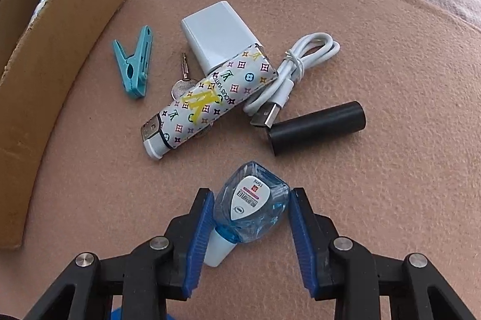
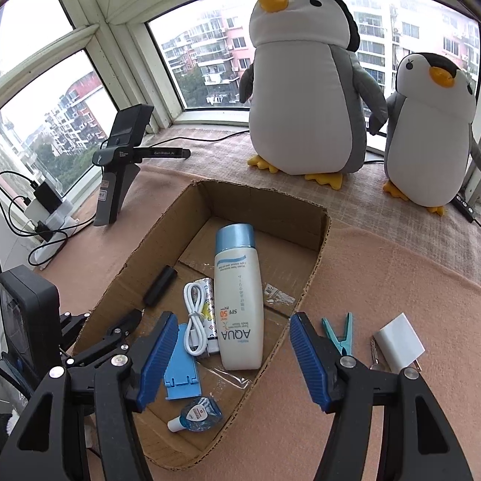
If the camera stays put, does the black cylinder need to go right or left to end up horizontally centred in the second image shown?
right
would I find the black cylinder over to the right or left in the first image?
right
